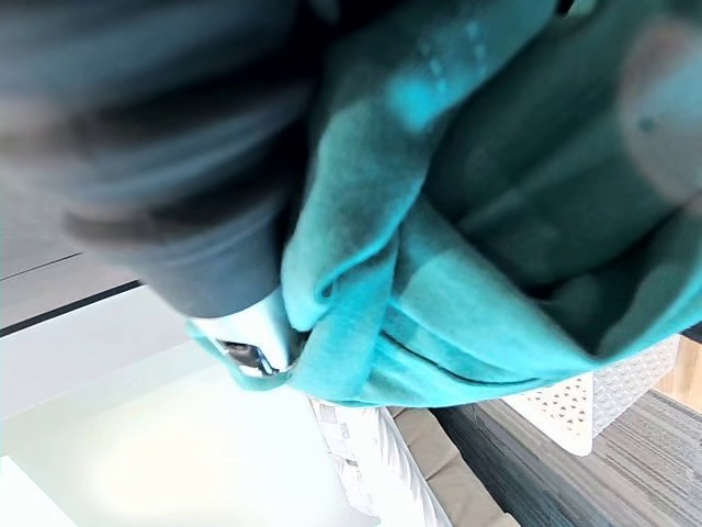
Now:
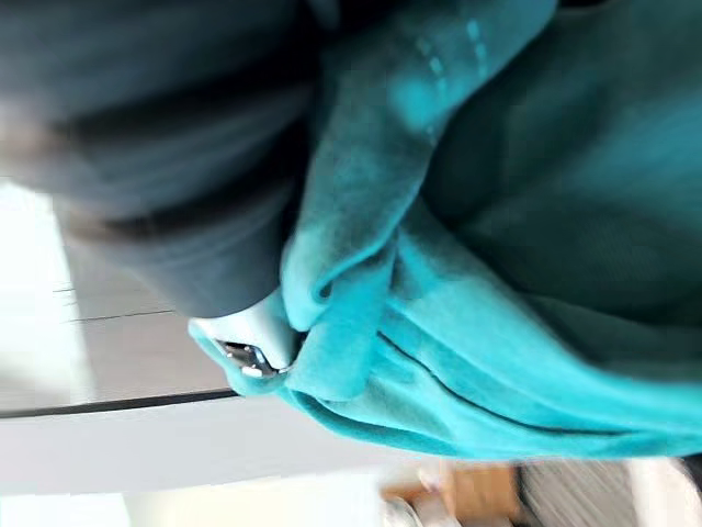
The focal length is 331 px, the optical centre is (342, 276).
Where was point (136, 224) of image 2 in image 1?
on the gripper
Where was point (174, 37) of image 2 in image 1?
on the gripper
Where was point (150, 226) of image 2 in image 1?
on the gripper
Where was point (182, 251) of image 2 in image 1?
on the gripper
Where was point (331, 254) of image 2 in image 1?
moved
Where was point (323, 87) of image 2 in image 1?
on the gripper
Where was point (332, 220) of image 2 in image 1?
moved
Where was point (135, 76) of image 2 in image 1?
on the gripper
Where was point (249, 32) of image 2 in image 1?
on the gripper
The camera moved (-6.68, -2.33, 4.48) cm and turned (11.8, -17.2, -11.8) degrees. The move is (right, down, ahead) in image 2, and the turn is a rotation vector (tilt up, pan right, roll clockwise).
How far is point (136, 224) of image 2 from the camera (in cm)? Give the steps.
Same point in image 1: it moves with the camera, so can't triangulate
Estimated depth ≈ 6.4 cm
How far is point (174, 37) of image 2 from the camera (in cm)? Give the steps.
Same point in image 1: it moves with the camera, so can't triangulate
Estimated depth ≈ 4.1 cm
